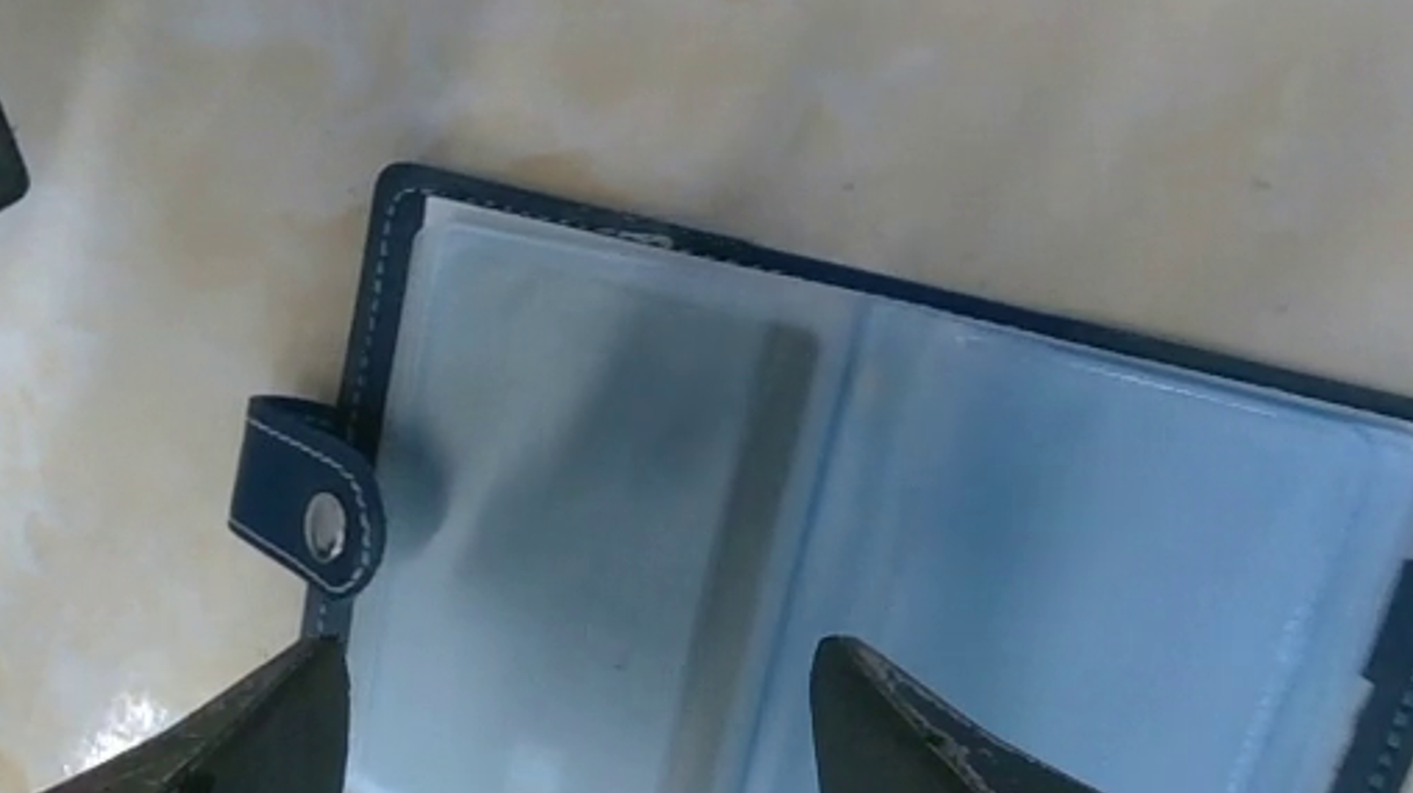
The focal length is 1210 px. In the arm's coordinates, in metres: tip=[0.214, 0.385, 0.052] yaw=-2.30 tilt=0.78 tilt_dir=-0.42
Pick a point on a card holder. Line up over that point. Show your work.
Card holder: at (685, 452)
Going straight down, the gripper lands at: (641, 606)
Gap right in the image ~ 0.006 m
Gap up in the image ~ 0.023 m
Image right, in the arm's axes = (cos(yaw), sin(yaw)) = (cos(-2.30), sin(-2.30)) = (-0.666, -0.746)
Image up, in the arm's axes = (-sin(yaw), cos(yaw)) = (0.746, -0.666)
Move = gap right * image right + gap up * image up = 0.006 * (-0.666, -0.746) + 0.023 * (0.746, -0.666) = (0.013, -0.020) m
Goal = tip + move = (0.214, 0.385) + (0.013, -0.020) = (0.227, 0.365) m
Distance to move = sqrt(0.013**2 + (-0.020)**2) = 0.024 m
Lined up before the move (within 0.02 m)? 0.024 >= 0.02, so no
